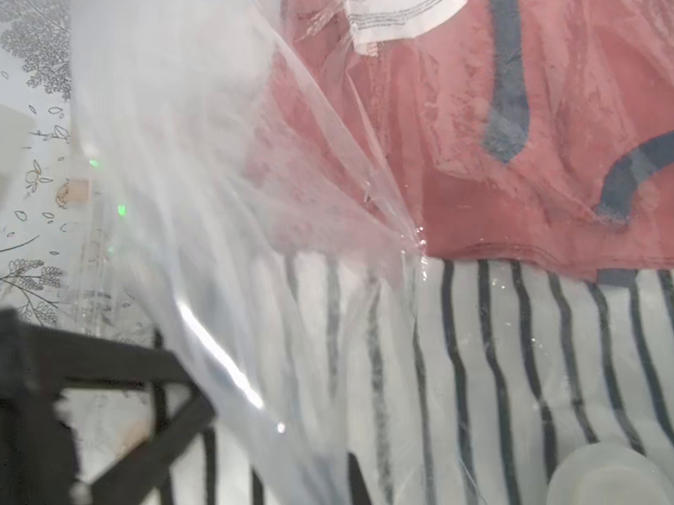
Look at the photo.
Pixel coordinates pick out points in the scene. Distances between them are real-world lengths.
Q: Calculate the distance from the spot at pixel (619, 225) to the spot at pixel (393, 55). A rough figure will do.
A: 14 cm
Q: At what distance from the camera does the spot at pixel (7, 273) appear? A rough figure will do.
A: 25 cm
Q: So how far away from us is the spot at pixel (393, 55) in this picture? A rough figure will do.
A: 24 cm
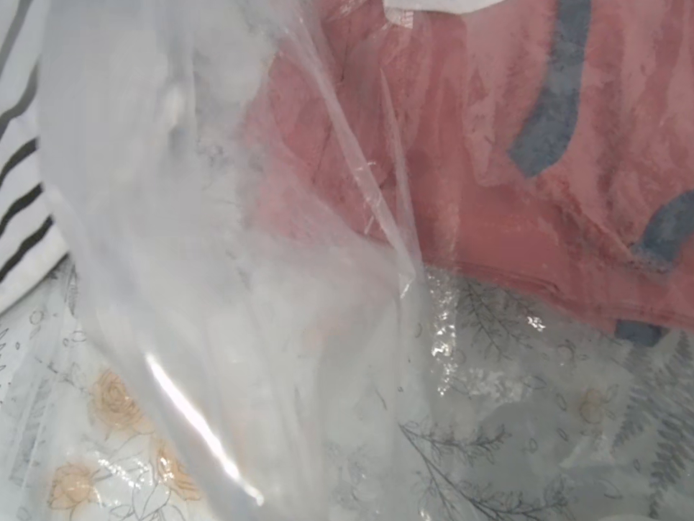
Q: Calculate the distance from the spot at pixel (554, 422) to the spot at pixel (521, 75). A rough figure will do.
A: 14 cm
Q: At what distance from the camera does the spot at pixel (532, 55) appear? A rough figure will do.
A: 24 cm
Q: So how far away from us is the spot at pixel (554, 422) in this picture? A rough figure will do.
A: 20 cm
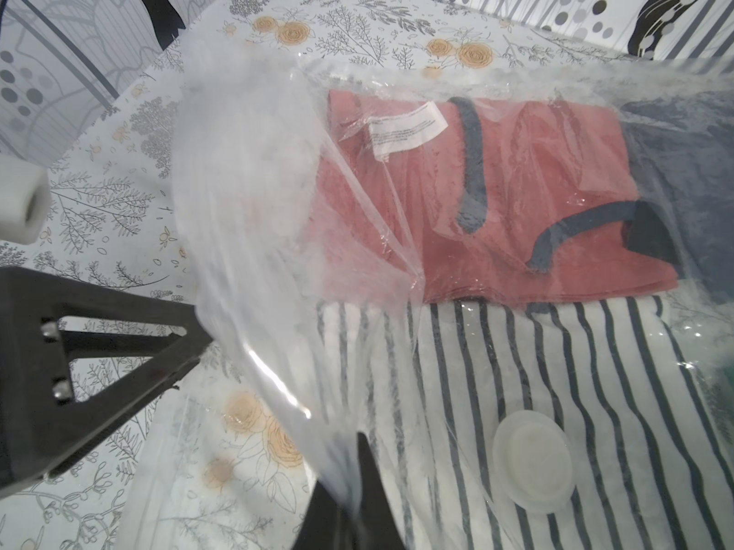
Q: Calculate the distance from the spot at pixel (485, 396) to the spot at pixel (347, 19). A rough figure will do.
A: 41 cm
Q: At what distance from the camera does the spot at pixel (452, 125) appear? A rough figure will do.
A: 28 cm
Q: So how far away from us is the spot at pixel (151, 515) in this picture? A rough figure will do.
A: 20 cm
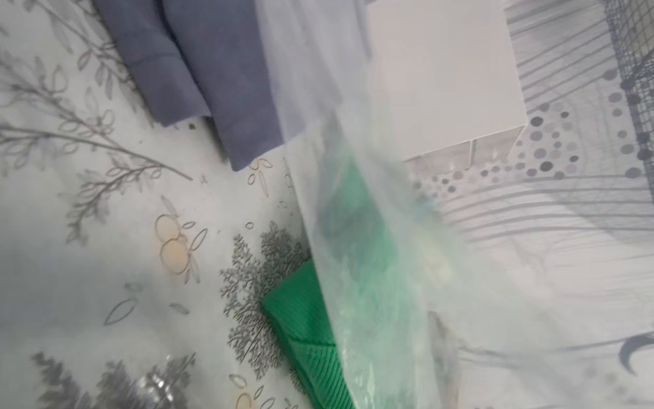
Q: Calculate the distance from the spot at pixel (215, 306) to the spot at pixel (193, 67). A rough figure will do.
A: 8 cm
Q: At what distance from the camera does the spot at pixel (195, 233) appear? A rough figure will do.
A: 11 cm
Q: So how far away from us is the spot at pixel (193, 67) in this picture? A rough figure will do.
A: 13 cm
